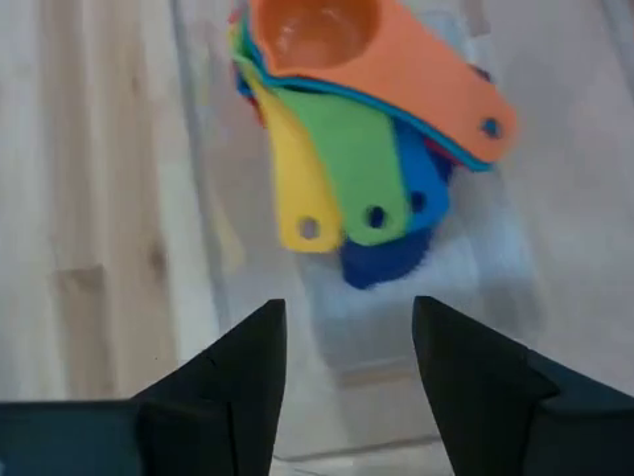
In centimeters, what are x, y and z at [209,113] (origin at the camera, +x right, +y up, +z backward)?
(-7.0, 8.1, -27.8)

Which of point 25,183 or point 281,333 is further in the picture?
point 25,183

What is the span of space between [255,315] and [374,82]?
12.6 cm

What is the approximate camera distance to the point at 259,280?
255mm

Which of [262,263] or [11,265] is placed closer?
[262,263]

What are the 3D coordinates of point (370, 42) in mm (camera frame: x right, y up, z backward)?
(23, 84, -186)

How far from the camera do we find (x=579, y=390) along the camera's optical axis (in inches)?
2.39

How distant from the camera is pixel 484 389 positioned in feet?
0.23

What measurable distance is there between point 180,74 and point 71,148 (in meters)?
0.09

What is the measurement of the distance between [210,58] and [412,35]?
5.98 inches

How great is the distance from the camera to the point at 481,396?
0.07 meters

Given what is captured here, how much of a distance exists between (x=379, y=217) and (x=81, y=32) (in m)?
0.27

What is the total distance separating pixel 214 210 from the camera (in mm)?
266

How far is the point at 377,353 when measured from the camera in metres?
0.24

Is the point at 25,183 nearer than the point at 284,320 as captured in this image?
No

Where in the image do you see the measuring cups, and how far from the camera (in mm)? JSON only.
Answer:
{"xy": [365, 126], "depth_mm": 183}

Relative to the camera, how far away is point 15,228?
285mm

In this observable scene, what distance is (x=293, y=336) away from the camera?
0.808 feet
